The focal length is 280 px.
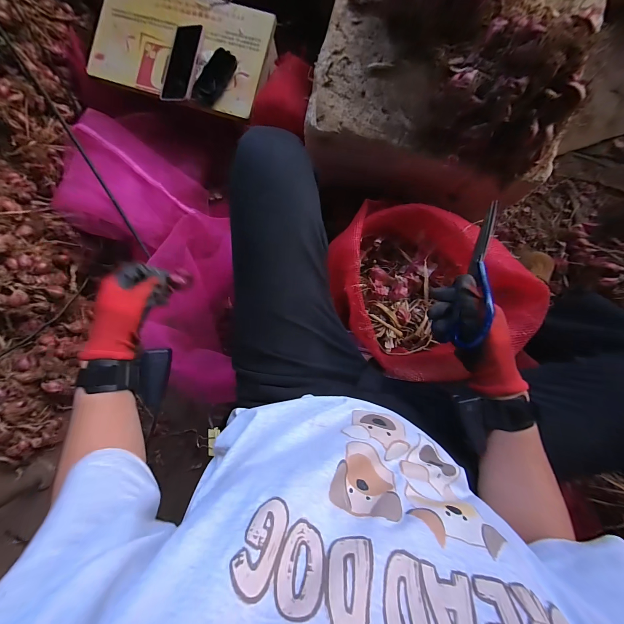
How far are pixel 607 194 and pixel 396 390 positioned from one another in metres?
0.97

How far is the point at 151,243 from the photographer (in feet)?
2.27

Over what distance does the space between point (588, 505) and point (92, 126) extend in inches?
62.36

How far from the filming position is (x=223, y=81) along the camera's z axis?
62.3cm

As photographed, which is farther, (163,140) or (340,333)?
(163,140)

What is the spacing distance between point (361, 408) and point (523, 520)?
8.85 inches

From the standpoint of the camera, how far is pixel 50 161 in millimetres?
719

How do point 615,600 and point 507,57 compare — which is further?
point 507,57

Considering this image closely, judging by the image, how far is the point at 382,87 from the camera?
503 millimetres

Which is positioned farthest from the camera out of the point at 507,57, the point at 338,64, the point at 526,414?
the point at 338,64

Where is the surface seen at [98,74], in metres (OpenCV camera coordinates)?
(-0.509, -0.566, 0.667)

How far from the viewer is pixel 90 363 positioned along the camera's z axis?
0.33 m

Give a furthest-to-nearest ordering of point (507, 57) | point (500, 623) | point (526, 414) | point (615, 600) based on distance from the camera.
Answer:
point (507, 57) → point (526, 414) → point (615, 600) → point (500, 623)

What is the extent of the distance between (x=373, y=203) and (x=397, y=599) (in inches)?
21.73

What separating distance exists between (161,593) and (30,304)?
880mm

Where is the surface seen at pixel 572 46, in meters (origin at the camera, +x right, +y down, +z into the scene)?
(0.329, -0.335, 0.354)

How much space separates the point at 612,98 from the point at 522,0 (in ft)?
1.98

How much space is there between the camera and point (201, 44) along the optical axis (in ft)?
2.06

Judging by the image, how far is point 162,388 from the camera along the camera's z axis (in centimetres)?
36.1

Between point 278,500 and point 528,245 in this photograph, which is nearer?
point 278,500

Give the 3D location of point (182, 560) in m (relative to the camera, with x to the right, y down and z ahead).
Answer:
(-0.071, 0.137, 0.155)

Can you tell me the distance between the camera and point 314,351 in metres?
0.39

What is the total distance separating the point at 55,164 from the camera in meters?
0.72
